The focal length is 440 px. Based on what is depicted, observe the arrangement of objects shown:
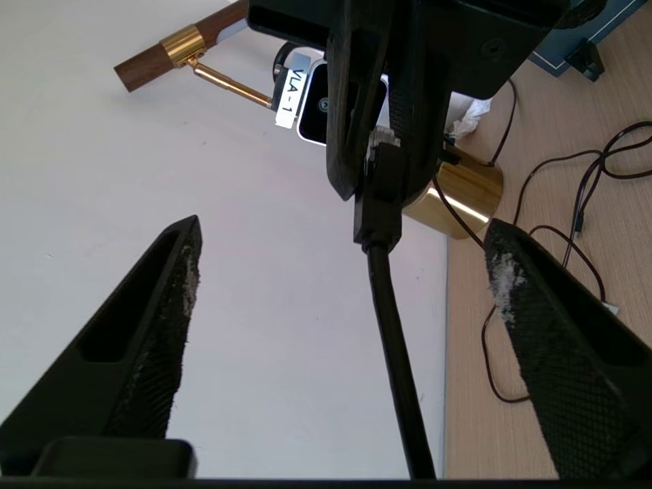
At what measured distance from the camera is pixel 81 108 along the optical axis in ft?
1.739

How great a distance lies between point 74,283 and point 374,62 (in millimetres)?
400

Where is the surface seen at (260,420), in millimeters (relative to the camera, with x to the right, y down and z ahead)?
(-67, 175, 436)

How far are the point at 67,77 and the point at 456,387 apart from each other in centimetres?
61.3

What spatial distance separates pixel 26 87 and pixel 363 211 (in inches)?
22.33

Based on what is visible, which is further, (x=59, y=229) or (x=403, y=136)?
(x=59, y=229)

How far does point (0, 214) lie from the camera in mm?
426

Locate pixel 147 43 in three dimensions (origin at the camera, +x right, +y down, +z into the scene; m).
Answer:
(-0.263, -0.294, 0.637)

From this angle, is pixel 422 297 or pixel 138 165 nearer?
pixel 138 165

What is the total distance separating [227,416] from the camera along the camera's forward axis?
0.424 metres

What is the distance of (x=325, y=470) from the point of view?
0.439 m

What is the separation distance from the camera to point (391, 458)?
1.561ft

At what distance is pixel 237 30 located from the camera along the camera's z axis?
1.857 ft

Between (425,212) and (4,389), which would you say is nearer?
(4,389)

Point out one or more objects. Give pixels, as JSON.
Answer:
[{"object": "black cable", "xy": [390, 326]}]

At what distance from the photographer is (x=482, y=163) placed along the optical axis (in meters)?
0.618

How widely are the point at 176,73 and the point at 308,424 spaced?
19.87 inches

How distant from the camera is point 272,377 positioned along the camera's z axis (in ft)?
1.519
